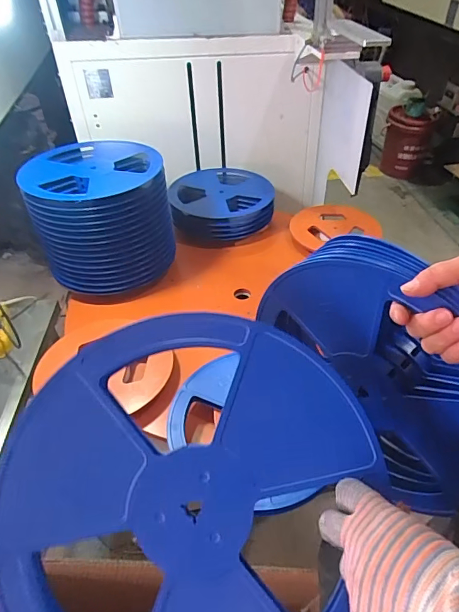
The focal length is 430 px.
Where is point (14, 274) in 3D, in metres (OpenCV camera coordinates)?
(-0.915, -0.139, 1.927)

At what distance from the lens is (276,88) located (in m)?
1.321

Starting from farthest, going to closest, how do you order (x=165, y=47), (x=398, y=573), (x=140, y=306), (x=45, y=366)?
(x=165, y=47)
(x=140, y=306)
(x=45, y=366)
(x=398, y=573)

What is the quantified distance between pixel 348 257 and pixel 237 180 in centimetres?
96.2

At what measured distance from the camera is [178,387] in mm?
835

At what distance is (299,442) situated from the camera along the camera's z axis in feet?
1.207

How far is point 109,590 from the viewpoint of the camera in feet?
2.449

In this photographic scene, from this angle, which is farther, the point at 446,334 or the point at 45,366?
the point at 45,366

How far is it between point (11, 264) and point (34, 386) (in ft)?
3.961

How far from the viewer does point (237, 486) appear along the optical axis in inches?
14.13

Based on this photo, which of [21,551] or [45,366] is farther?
[45,366]

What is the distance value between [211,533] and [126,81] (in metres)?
1.213

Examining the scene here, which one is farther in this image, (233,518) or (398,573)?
(233,518)

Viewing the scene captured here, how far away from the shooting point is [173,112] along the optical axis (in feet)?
4.322

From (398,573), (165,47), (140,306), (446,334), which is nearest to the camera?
(398,573)

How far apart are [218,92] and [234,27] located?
1.630 ft

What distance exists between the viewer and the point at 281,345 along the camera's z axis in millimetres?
379

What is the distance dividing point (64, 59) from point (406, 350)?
111.6 cm

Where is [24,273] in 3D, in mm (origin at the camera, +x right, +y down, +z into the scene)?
(-874, -142, 1928)

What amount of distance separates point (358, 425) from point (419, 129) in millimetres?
2610

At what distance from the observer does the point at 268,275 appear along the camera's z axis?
3.863ft

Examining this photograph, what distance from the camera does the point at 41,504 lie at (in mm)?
390

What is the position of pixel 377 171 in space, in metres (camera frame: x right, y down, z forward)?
(0.941, -0.853, 2.655)
